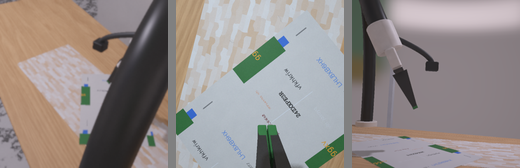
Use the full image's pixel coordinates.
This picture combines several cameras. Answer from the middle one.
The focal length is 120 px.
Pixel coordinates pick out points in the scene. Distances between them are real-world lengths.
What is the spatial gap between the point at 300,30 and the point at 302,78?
7.7cm

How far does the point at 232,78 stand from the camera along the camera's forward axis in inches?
7.81

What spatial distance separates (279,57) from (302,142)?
14.1 cm

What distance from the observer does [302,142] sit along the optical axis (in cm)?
19.7

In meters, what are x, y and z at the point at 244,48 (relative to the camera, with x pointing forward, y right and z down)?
(0.198, -0.027, -0.059)

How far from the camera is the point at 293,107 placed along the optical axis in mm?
197

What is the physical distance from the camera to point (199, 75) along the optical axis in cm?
19.9

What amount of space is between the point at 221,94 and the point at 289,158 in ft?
0.496

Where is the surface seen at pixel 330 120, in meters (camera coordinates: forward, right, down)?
(0.197, 0.111, 0.057)

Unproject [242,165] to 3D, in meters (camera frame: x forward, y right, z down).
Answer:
(0.198, -0.029, 0.134)

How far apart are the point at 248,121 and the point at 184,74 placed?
13.5 centimetres

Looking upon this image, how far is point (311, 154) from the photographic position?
0.646 feet

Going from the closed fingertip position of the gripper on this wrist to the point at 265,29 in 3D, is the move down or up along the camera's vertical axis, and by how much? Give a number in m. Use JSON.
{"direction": "up", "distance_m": 0.125}

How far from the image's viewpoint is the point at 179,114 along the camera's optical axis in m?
0.199

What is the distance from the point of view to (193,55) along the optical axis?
0.199m

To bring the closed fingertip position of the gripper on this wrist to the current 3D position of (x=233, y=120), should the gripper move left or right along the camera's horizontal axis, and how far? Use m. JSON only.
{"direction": "left", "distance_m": 0.050}

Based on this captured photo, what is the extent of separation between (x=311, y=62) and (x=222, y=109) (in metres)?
0.163

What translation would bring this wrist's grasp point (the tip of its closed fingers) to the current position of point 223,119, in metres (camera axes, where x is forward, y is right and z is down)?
(0.102, -0.065, 0.022)

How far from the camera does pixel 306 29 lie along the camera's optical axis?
197mm

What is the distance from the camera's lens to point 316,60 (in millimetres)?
197

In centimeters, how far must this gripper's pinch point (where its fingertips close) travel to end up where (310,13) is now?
19.6

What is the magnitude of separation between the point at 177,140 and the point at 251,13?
0.248 metres
